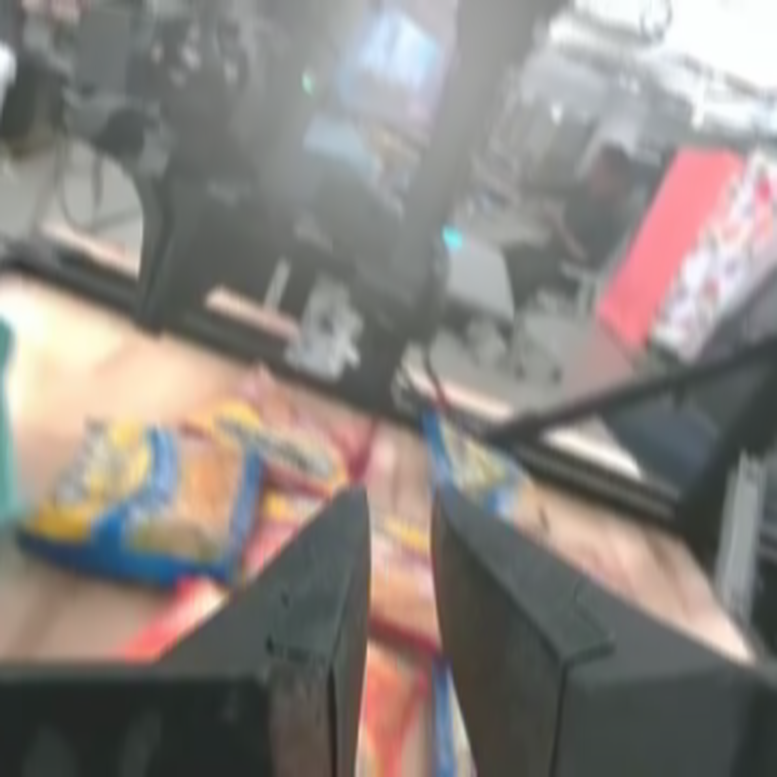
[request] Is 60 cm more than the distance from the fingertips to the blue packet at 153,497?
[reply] yep
